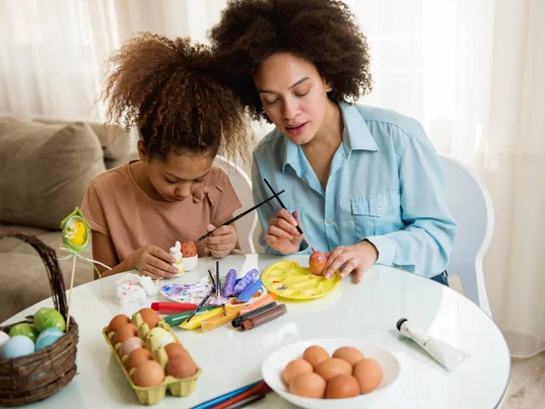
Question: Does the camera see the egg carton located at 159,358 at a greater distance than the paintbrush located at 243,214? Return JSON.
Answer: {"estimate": false}

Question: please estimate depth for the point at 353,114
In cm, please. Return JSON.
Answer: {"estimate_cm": 212.7}

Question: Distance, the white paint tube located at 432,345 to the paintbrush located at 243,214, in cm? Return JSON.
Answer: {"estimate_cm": 61.3}

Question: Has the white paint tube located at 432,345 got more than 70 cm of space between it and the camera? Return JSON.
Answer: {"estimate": true}

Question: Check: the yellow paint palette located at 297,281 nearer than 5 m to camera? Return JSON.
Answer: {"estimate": true}

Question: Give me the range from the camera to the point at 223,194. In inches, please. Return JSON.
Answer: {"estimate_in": 90.7}

